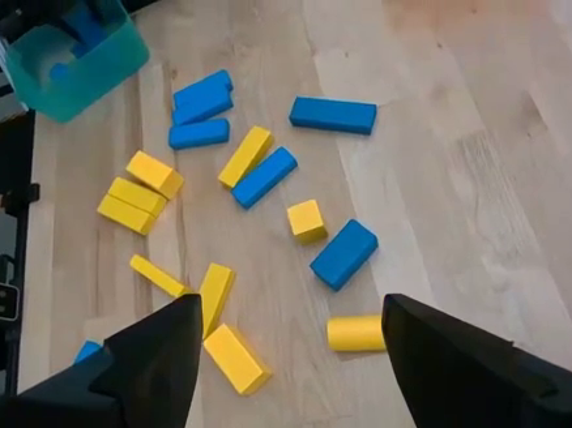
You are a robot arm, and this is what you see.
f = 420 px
To guard the blue block at (350, 248) against a sideways collision with the short yellow block at (146, 168), on which side of the blue block at (350, 248) should a bumper go, right or left?
left
From the camera, which is not to the right of the other, the short yellow block at (146, 168) or the blue block at (350, 248)?
the short yellow block
Cropping in from just one edge, from which edge, bottom or top, would the short yellow block at (146, 168) survive longer than the blue block at (350, 248)?
bottom
